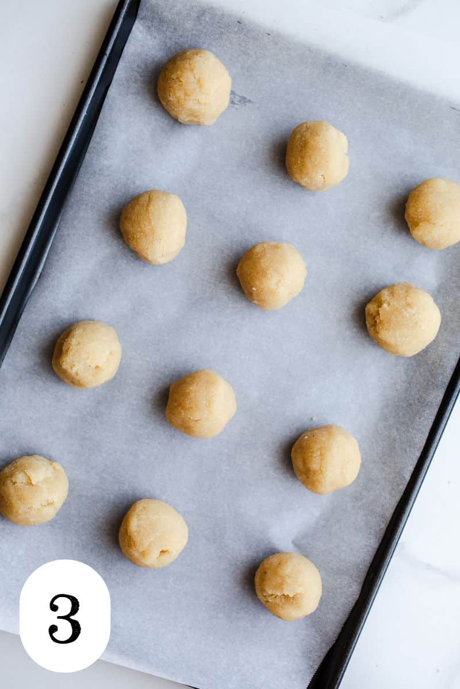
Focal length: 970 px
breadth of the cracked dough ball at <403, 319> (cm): 4.1
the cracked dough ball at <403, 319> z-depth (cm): 52.7
